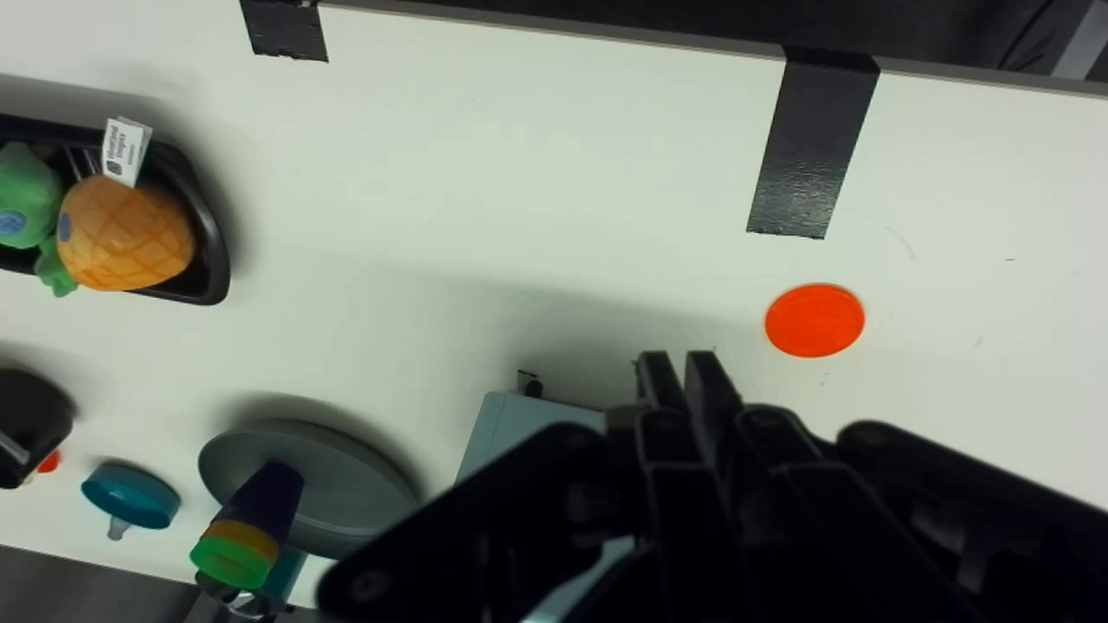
Suppose two copies of the black tray @ (216, 268) slid sideways at the same speed in opposite directions. Which way, right or left, is the one that exits the photo last going?
Answer: right
If the green plush @ (27, 199) got shoved toward the flat orange disk, would it move to the right from the camera's view?
Answer: yes
Rotate the picture so its left edge becomes the top. Is the orange pineapple plush @ (125, 234) now below or above the flat orange disk?
Answer: above
